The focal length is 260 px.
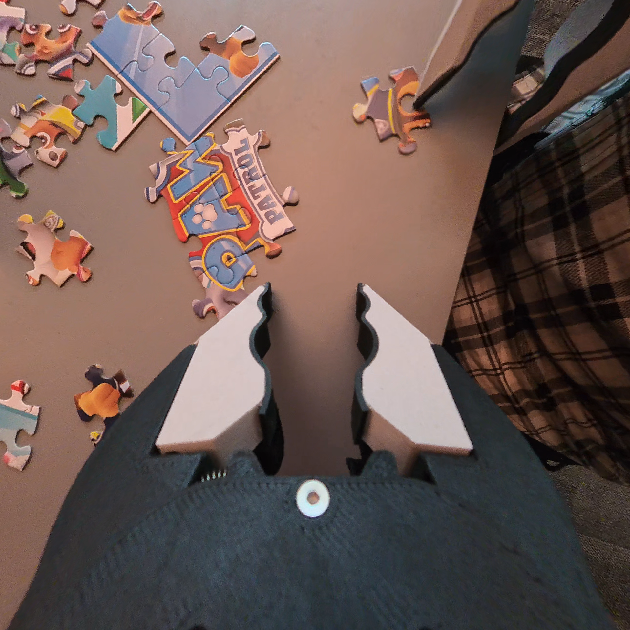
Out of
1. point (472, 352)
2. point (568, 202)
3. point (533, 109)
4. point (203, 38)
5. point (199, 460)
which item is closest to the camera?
point (199, 460)

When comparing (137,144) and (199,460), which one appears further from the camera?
(137,144)

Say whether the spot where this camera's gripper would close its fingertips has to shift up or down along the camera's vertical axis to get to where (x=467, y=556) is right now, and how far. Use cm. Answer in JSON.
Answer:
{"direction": "down", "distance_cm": 5.4}

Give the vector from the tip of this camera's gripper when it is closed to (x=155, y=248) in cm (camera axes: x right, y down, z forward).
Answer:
(-9.8, -2.5, 1.1)

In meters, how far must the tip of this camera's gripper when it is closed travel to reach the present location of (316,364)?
0.04

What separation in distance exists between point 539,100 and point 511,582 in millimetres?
209

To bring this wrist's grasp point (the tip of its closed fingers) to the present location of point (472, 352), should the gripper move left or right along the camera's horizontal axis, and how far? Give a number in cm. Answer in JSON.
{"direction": "right", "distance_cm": 15.4}

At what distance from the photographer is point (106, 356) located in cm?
15.9

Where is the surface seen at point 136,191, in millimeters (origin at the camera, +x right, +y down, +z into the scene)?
(-111, -77, 165)

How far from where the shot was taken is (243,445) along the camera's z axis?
0.07 metres

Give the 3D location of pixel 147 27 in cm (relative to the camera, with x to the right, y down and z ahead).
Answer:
(-10.7, -18.4, 16.9)

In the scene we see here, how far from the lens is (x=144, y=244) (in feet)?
0.53

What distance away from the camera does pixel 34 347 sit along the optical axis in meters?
0.16

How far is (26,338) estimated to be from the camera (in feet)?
0.53

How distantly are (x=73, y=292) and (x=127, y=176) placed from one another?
80 mm

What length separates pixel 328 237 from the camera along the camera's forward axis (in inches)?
6.22

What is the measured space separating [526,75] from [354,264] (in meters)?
0.31

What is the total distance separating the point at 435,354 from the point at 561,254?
19.5 cm

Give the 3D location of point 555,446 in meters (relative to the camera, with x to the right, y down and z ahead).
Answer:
(0.231, 0.126, 0.254)

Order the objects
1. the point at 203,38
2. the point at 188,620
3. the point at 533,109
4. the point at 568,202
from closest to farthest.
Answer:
the point at 188,620 → the point at 533,109 → the point at 203,38 → the point at 568,202

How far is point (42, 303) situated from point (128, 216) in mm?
75

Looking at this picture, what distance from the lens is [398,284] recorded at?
154 millimetres

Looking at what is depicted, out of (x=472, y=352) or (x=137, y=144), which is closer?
(x=137, y=144)

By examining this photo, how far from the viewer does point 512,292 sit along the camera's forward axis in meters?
0.25

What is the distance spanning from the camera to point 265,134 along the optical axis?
162 millimetres

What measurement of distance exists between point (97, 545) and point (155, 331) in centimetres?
13.0

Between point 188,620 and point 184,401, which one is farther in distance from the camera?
point 184,401
